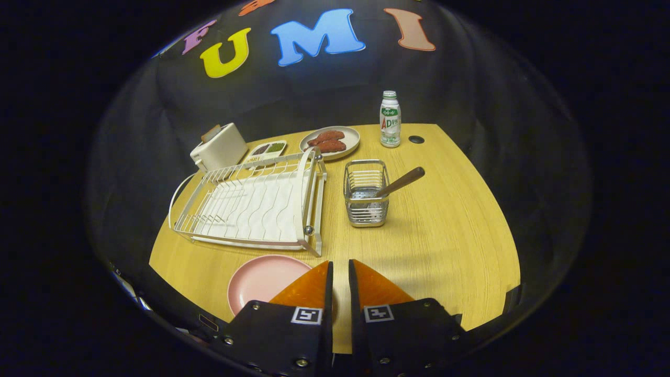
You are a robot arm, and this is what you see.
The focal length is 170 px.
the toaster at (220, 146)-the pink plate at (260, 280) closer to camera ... the pink plate
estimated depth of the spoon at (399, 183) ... 20.7 centimetres
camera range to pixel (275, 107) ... 59.4 centimetres
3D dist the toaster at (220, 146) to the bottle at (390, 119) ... 56.4 centimetres
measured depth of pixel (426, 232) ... 27.1 centimetres
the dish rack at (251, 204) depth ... 40.3 centimetres
